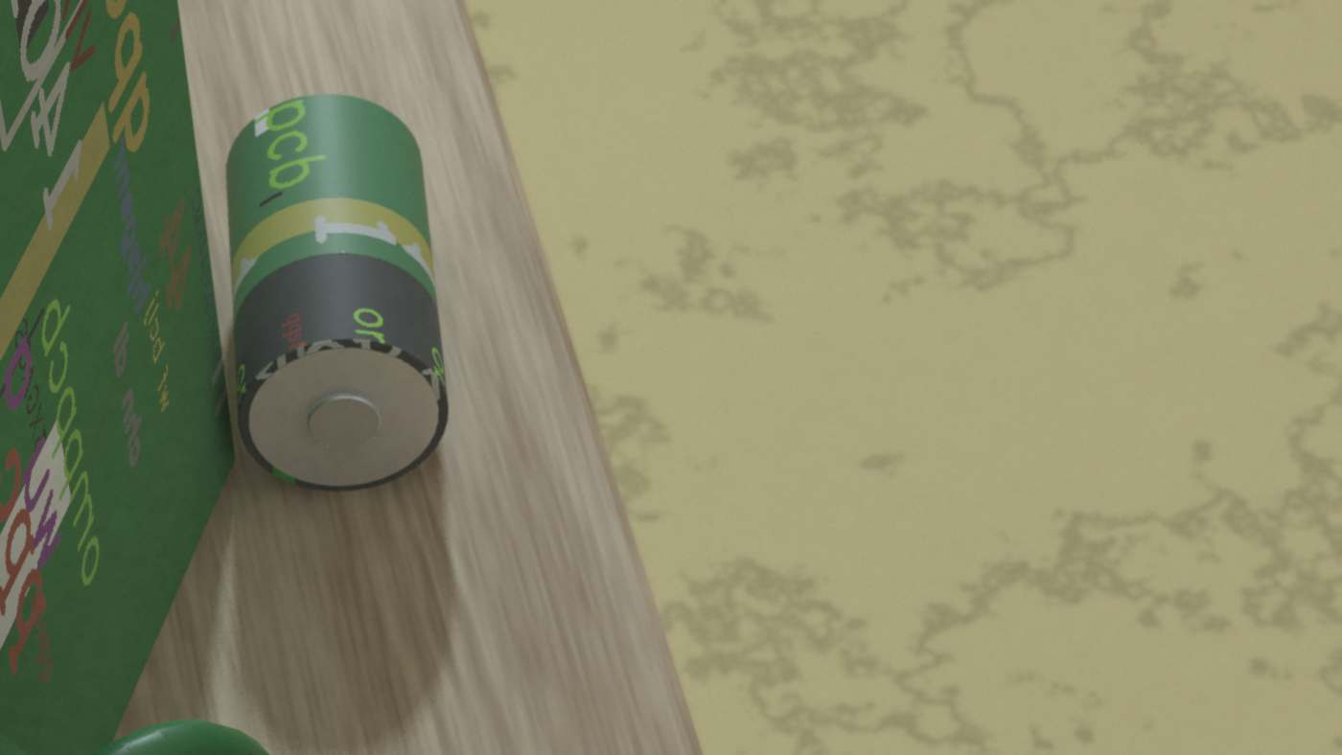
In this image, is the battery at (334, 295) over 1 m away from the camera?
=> nope
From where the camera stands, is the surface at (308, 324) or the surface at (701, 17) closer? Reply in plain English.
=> Looks like the surface at (308, 324).
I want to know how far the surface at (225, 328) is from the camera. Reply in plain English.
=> Looks like 0.653 m.
